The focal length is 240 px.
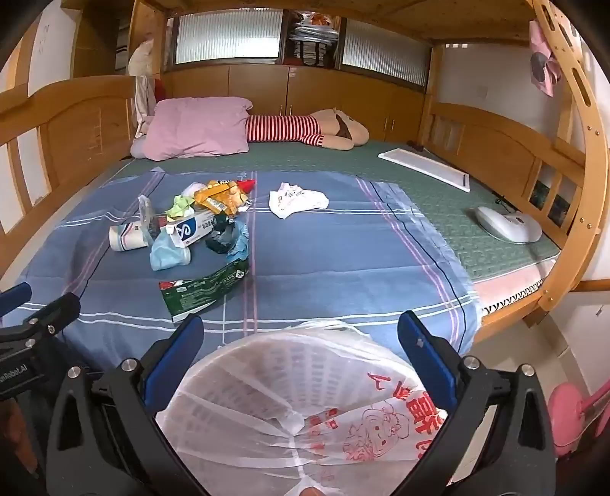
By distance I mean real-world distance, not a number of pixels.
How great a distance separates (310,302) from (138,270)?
314 mm

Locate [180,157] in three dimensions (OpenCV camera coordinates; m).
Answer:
(-0.539, -0.402, 0.889)

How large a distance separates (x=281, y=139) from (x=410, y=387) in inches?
47.96

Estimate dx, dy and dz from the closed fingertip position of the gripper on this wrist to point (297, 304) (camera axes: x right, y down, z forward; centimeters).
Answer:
(-0.8, 4.7, 21.0)

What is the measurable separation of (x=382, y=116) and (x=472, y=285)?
1.531 m

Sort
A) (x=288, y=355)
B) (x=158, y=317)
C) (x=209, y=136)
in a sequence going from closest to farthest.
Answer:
(x=288, y=355) → (x=158, y=317) → (x=209, y=136)

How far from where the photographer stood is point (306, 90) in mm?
1311

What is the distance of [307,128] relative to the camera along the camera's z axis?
3.752 feet

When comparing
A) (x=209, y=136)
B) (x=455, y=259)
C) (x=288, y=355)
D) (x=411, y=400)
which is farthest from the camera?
(x=209, y=136)

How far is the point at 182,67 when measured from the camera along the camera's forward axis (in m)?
1.080

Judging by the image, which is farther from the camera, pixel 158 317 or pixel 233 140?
pixel 233 140

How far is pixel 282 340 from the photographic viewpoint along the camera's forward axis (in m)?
0.241

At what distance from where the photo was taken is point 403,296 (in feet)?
1.199

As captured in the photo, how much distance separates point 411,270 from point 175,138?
40.82 inches

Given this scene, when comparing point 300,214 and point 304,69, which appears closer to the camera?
point 300,214

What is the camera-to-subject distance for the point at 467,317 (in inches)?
13.51

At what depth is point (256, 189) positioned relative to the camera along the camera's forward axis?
0.640 m

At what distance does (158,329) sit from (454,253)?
0.617 m

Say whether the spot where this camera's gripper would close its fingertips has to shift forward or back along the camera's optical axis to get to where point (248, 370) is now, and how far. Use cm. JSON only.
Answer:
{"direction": "forward", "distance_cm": 11.4}

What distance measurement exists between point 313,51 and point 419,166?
114.6 cm

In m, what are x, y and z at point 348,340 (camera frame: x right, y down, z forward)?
(0.050, 0.101, 0.237)

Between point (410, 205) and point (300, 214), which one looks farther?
point (410, 205)

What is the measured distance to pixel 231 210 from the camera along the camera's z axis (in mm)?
470

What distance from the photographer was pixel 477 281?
408 millimetres

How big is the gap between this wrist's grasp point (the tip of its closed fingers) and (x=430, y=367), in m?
0.076

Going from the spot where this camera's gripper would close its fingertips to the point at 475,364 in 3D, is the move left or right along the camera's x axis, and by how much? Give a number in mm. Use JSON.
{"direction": "right", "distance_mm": 59}

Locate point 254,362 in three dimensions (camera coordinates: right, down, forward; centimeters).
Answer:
(-5.5, 13.2, 24.4)
